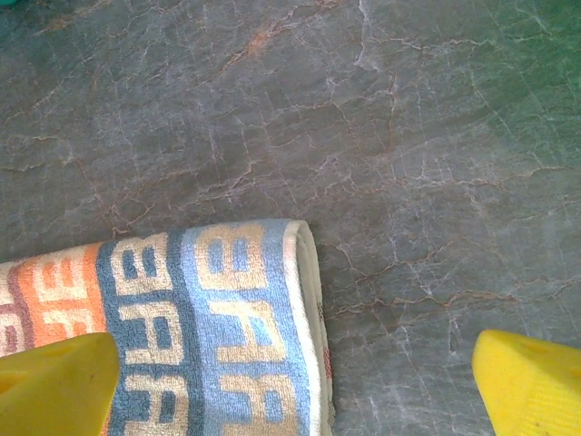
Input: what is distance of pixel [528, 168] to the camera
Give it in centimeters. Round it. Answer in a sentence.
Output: The distance from the camera to pixel [528, 168] is 16 cm.
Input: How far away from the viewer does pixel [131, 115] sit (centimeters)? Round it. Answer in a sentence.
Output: In camera coordinates, pixel [131, 115] has a depth of 23 cm.
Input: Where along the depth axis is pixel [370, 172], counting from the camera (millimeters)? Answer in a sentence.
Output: The camera sees pixel [370, 172] at a depth of 186 mm.
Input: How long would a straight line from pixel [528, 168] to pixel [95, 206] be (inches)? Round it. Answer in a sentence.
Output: The distance from pixel [528, 168] to pixel [95, 206] is 10 in.
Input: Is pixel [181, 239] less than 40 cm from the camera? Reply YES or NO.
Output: YES.
